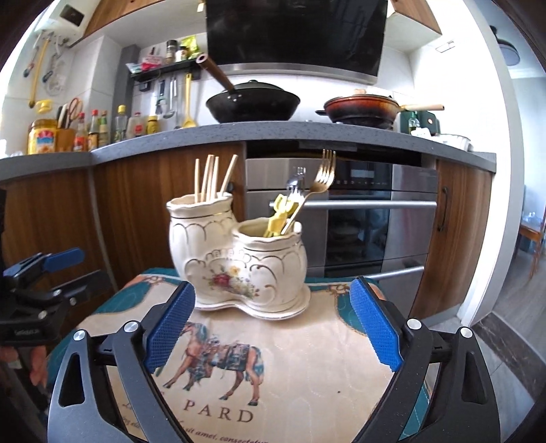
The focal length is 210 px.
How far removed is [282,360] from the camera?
0.598ft

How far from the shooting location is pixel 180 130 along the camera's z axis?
416mm

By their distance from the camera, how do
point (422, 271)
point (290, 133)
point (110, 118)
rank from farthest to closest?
point (110, 118), point (422, 271), point (290, 133)

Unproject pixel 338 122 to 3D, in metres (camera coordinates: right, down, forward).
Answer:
(0.260, -0.395, 0.743)

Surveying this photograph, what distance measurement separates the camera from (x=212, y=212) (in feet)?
0.740

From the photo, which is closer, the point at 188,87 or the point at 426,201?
the point at 426,201

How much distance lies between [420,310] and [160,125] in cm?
148.4

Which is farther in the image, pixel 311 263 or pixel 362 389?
pixel 311 263

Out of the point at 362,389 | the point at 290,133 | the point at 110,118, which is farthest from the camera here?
the point at 110,118

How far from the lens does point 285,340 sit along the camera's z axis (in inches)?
8.32

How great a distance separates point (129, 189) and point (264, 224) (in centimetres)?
43.3

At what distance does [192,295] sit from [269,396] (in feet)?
0.423

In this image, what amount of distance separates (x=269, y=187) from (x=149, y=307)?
361mm

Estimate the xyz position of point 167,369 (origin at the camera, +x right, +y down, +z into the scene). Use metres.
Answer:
(-0.111, 0.154, 0.158)

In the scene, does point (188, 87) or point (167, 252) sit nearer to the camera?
point (167, 252)

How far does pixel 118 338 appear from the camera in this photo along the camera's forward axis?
5.3 centimetres

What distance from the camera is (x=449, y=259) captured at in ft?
1.936

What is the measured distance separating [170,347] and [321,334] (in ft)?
0.636

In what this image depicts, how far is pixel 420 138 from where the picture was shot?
44.8 cm

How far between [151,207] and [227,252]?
0.374 m

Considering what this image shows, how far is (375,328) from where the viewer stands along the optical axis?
0.243 ft

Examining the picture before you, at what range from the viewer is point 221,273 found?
231 mm

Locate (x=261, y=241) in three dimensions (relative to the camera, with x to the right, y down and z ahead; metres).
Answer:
(-0.012, 0.020, 0.208)
